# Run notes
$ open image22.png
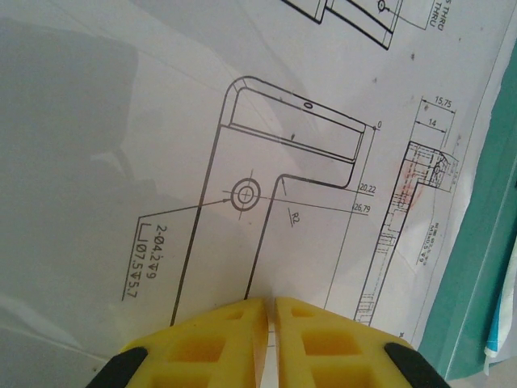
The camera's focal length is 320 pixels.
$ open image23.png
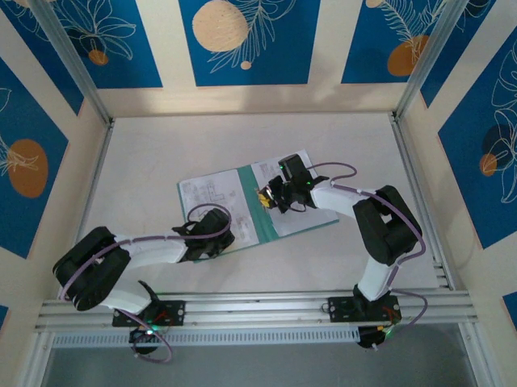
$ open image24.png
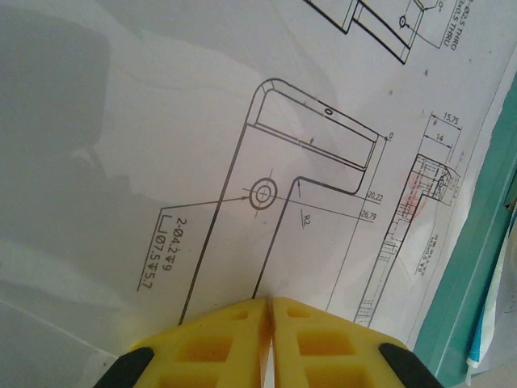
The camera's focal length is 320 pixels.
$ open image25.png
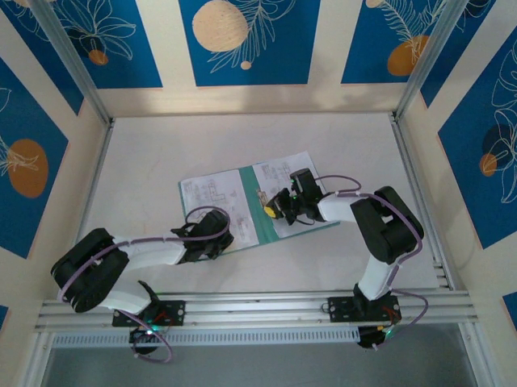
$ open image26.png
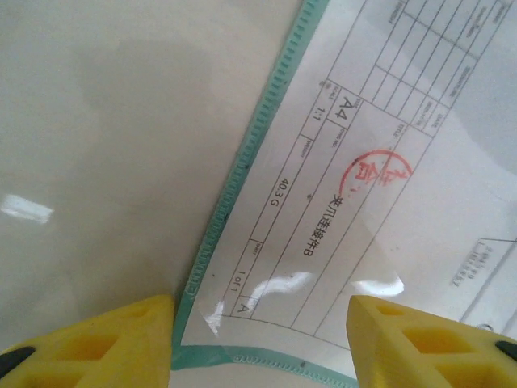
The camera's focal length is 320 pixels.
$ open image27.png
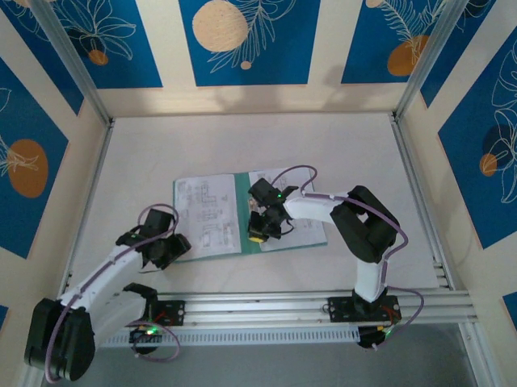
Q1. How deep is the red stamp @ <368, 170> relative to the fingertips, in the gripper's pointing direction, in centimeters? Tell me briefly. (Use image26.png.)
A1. 3.1 centimeters or so.

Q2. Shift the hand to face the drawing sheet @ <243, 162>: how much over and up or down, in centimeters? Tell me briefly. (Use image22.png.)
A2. 0.5 centimeters left and 4.6 centimeters up, roughly.

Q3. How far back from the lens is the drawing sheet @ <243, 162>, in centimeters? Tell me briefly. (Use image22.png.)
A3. Somewhere near 7.5 centimeters.

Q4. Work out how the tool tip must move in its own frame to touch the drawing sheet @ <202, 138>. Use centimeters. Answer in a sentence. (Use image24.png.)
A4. It's 1.4 centimeters left, 5.3 centimeters up and 0.2 centimeters back.

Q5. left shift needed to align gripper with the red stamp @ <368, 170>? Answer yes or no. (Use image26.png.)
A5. no

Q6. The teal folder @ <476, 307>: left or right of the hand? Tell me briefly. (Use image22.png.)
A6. Right, no doubt.

